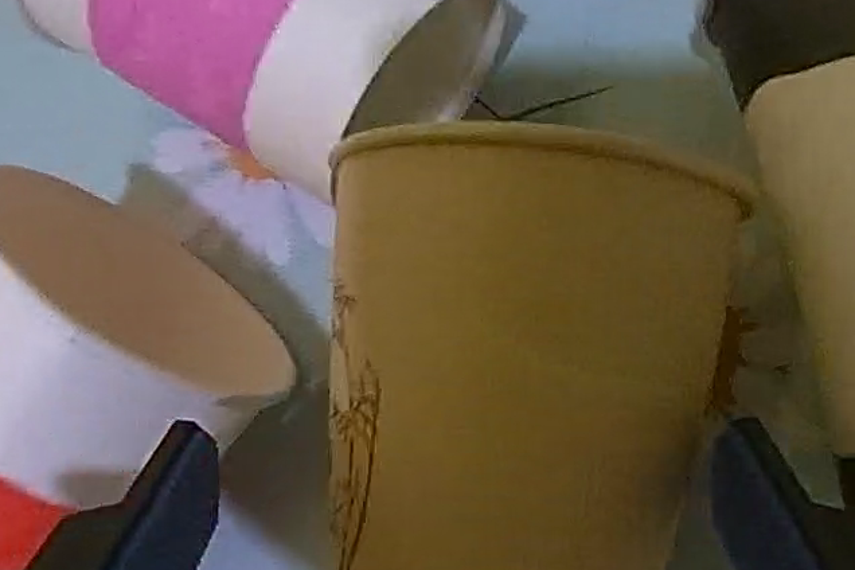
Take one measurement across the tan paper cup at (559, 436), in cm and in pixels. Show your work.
Actual span ≈ 5.2 cm
Edges: (330, 431), (696, 439)
Apparent span = sqrt((696 - 330)^2 + (439 - 431)^2) = 366 px
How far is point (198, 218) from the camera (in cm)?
19.1
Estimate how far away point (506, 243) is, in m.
0.10
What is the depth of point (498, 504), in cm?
10.2
